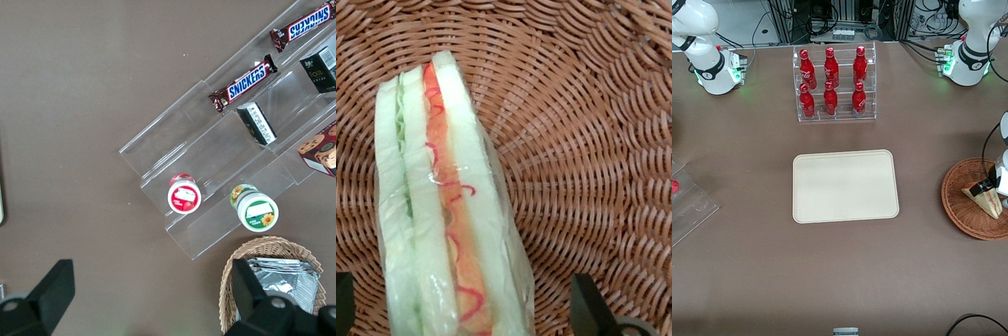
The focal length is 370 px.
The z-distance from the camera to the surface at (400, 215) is 5.7 inches.
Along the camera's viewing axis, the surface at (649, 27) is 7.0 inches out.
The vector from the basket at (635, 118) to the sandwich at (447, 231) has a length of 5.4 inches.
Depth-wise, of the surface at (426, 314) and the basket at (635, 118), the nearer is the surface at (426, 314).
